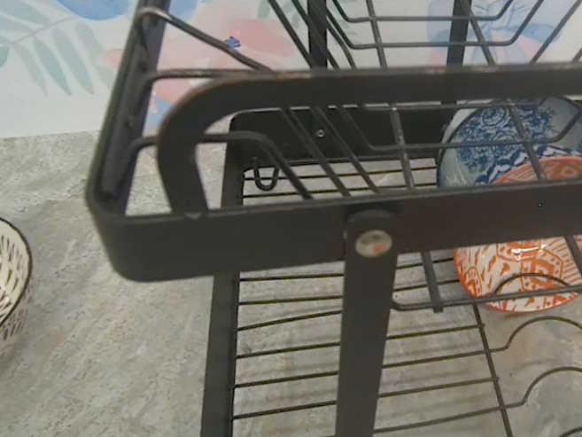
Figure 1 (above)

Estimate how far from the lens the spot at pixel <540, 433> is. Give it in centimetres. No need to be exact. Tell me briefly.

Approximately 34 cm.

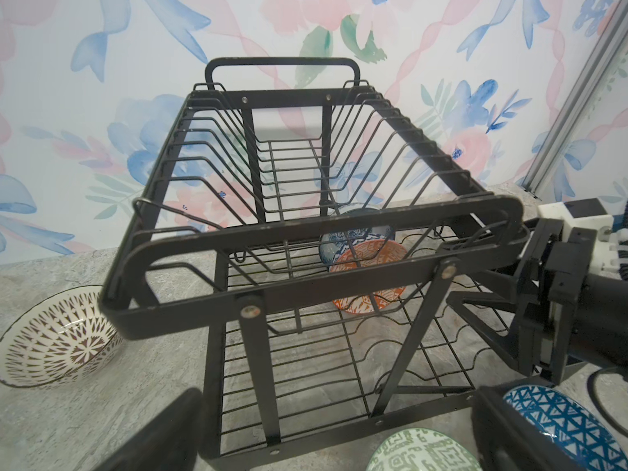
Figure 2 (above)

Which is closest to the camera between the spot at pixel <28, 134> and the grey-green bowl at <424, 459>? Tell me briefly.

That's the grey-green bowl at <424, 459>.

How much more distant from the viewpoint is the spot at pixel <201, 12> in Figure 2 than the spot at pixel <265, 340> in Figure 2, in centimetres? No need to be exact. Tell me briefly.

23 cm, approximately.

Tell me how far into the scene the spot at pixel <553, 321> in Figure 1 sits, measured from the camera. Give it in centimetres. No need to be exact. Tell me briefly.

Roughly 38 cm.

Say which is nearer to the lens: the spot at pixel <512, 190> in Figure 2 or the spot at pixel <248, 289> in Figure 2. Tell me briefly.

The spot at pixel <248, 289> in Figure 2 is nearer.

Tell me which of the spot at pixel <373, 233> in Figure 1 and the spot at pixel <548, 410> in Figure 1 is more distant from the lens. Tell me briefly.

The spot at pixel <548, 410> in Figure 1, by depth.

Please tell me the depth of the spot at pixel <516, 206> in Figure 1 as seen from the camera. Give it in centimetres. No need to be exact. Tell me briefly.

Its depth is about 13 cm.

